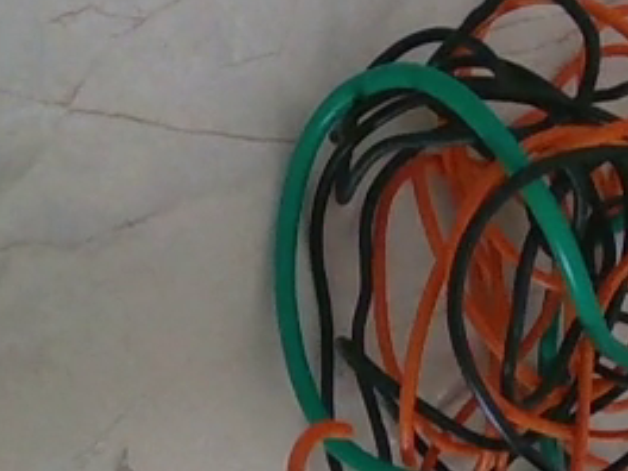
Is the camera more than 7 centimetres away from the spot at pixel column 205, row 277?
yep
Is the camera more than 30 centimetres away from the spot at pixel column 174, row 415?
nope
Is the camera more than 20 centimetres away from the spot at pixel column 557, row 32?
nope
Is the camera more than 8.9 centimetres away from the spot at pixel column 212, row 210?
yep
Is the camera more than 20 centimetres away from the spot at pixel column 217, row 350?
nope
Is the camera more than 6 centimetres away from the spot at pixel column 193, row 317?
yep
